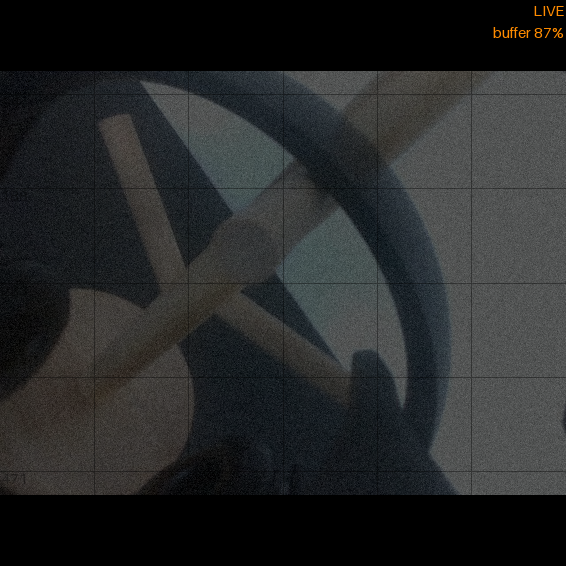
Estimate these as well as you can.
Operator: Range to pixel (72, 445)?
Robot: 11.2 inches.
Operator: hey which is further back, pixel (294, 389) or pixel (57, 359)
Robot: Pixel (294, 389).
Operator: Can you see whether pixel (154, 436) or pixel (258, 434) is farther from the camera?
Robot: Pixel (258, 434).
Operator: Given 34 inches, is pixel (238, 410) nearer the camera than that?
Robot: Yes.
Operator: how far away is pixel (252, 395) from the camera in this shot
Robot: 15.8 inches.
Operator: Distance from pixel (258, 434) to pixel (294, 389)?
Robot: 2.5 inches.
